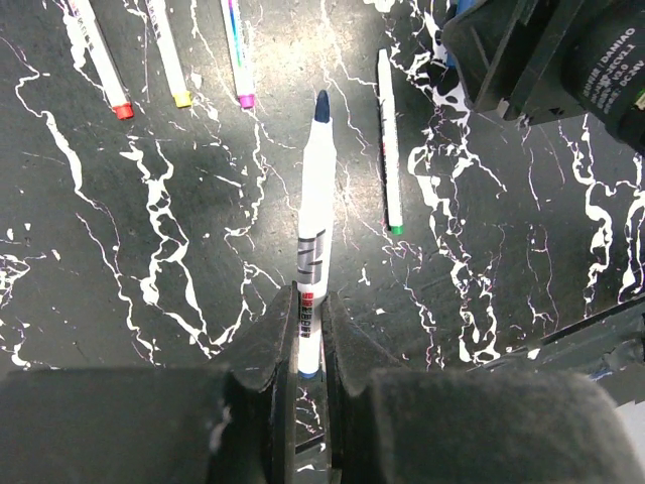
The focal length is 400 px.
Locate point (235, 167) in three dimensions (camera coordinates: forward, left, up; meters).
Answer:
(0.268, 0.054, 0.052)

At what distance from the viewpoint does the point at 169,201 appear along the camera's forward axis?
265mm

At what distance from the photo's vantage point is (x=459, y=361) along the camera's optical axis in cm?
36.0

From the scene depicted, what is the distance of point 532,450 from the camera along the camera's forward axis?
0.030m

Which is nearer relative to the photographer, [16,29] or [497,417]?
[497,417]

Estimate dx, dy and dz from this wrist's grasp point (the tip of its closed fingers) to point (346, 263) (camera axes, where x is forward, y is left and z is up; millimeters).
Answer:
(157, -26, 4)

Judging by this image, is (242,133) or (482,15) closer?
(482,15)

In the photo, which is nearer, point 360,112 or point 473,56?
point 473,56

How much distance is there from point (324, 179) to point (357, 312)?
230 millimetres

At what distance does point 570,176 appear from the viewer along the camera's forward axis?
0.327m

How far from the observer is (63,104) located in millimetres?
236

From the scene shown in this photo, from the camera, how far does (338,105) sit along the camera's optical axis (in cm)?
27.0

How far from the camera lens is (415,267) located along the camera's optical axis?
32.1 centimetres

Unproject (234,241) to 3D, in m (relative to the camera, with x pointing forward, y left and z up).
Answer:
(0.283, 0.058, 0.002)

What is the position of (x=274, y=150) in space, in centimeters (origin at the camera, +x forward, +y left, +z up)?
(27.0, 2.8, 6.4)

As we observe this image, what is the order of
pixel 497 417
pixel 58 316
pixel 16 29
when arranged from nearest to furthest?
1. pixel 497 417
2. pixel 16 29
3. pixel 58 316

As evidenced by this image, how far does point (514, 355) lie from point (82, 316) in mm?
370

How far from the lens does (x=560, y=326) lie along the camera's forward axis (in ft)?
1.229

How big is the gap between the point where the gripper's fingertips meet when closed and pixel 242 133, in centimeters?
15.3

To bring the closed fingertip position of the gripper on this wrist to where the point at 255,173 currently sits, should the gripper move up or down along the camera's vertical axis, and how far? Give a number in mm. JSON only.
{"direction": "up", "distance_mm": 67}

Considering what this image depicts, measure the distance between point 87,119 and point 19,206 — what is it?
7.1cm

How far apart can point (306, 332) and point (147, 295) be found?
18.3cm

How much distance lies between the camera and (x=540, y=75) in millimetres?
182

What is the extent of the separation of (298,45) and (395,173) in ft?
0.353

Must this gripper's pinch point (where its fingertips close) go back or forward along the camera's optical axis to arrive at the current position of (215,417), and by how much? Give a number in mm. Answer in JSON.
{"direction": "back", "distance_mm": 106}

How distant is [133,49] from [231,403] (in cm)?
25.4

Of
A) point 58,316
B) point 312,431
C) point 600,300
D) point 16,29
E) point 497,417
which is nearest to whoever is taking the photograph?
point 497,417
